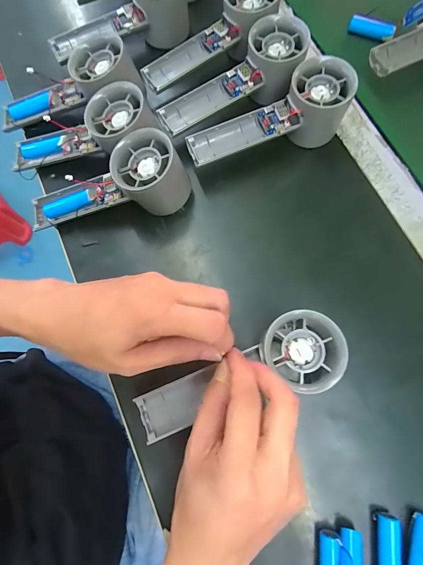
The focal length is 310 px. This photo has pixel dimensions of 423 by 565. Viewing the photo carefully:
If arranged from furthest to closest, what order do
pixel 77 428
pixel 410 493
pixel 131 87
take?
pixel 77 428
pixel 131 87
pixel 410 493

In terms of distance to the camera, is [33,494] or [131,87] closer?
[131,87]

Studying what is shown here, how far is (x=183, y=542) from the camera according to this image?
0.596ft

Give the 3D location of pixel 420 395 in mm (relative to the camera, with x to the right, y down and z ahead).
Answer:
(178, 96, 262)

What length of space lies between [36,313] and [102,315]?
0.05 metres

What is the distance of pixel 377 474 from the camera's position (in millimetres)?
247

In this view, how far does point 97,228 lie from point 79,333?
14.5 cm

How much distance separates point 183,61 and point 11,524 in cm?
48.5

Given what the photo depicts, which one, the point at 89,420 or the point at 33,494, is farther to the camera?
the point at 89,420

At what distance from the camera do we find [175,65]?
1.082 ft

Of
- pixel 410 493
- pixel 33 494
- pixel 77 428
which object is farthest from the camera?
pixel 77 428

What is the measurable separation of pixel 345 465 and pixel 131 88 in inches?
14.73

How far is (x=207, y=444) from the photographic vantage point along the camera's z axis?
19.4 cm

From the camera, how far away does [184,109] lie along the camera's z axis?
0.31m

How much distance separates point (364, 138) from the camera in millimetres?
321

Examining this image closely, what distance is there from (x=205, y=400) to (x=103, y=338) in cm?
7.8

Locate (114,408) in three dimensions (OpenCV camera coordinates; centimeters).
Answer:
(-13.9, 18.0, 44.0)

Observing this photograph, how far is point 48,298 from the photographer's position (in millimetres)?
216

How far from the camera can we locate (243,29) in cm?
31.8

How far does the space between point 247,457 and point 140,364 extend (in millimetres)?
86

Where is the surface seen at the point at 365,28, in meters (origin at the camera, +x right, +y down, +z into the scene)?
(0.176, -0.291, 0.352)

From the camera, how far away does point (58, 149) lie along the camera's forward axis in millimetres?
308

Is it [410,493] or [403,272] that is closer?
[410,493]
